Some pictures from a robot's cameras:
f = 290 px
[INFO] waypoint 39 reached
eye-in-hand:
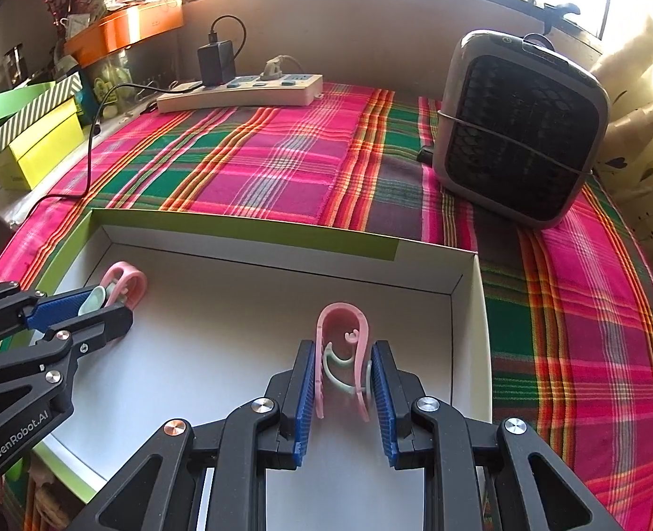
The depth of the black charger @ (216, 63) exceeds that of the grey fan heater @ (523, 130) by 17 cm.
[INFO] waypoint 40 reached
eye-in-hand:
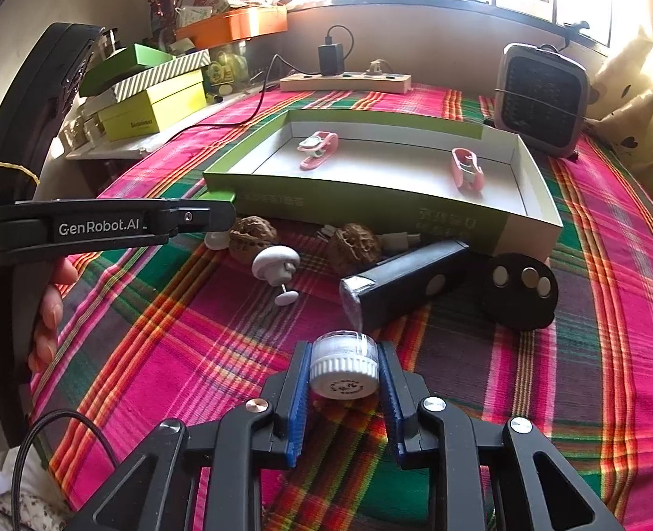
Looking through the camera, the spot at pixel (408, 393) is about 8 cm away.
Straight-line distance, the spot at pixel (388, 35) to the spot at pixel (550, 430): 73 cm.
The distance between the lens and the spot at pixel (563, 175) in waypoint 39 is 14 cm.
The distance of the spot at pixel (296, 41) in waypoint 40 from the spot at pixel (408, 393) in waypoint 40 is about 81 cm.
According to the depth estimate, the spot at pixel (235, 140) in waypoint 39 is 26 cm from the camera.
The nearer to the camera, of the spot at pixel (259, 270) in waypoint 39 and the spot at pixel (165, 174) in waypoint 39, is the spot at pixel (259, 270) in waypoint 39.
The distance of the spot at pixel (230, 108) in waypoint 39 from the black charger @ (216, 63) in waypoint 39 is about 8 cm.
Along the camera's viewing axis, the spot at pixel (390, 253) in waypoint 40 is 16 cm out.
